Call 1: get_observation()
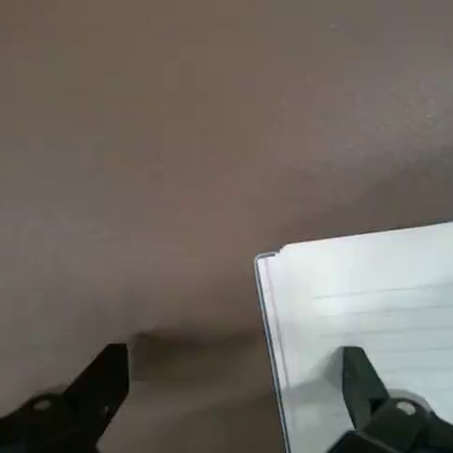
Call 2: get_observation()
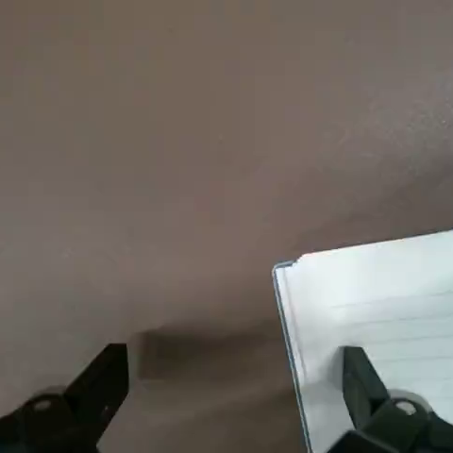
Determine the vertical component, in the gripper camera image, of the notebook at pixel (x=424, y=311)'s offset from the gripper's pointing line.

Nudge it 2.2 cm up.

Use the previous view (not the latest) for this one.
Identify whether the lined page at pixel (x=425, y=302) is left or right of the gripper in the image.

Going by the photo, right.

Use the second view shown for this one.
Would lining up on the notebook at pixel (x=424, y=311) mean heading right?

yes

